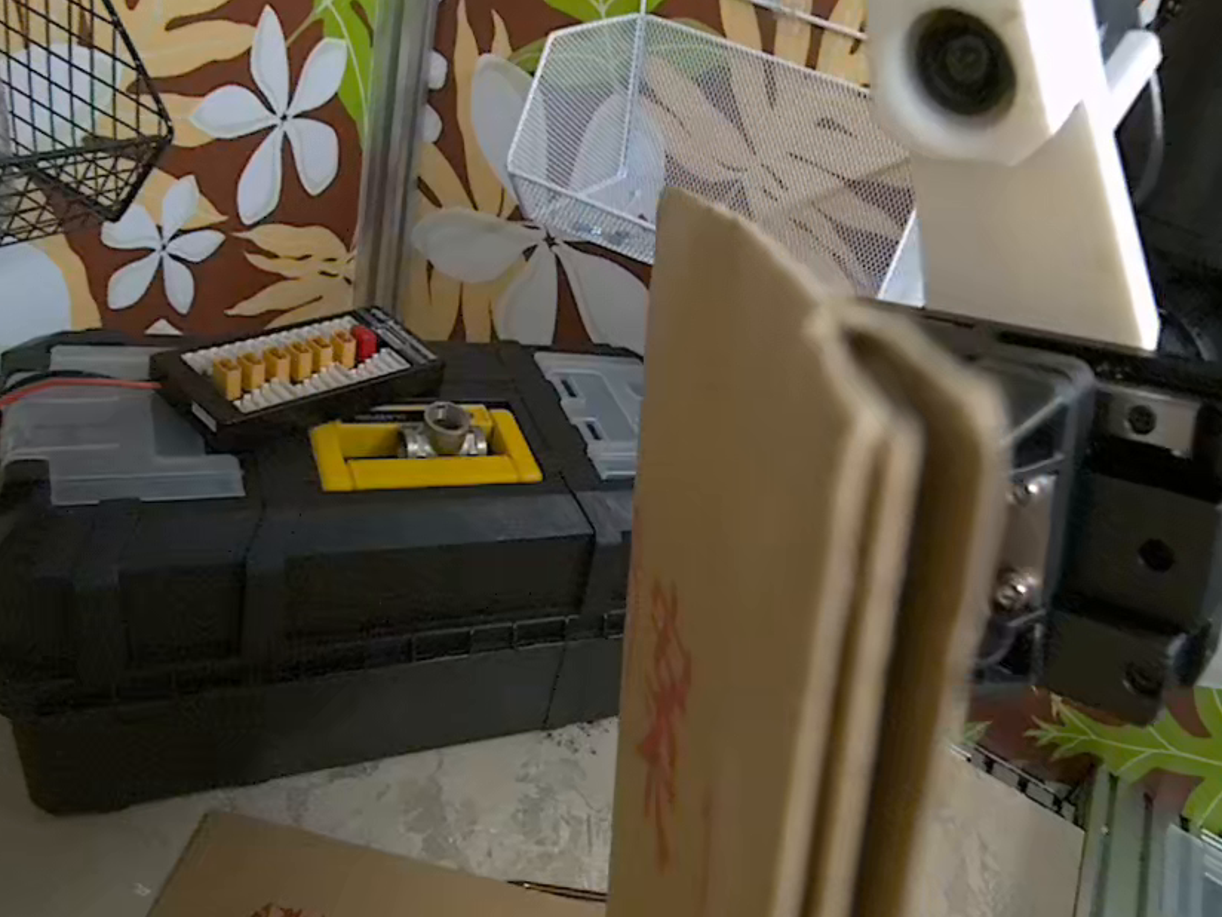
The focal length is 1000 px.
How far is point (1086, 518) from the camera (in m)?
0.211
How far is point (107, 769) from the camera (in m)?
0.515
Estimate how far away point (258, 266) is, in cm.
78.5
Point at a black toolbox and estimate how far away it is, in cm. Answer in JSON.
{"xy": [229, 626], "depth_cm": 49.4}
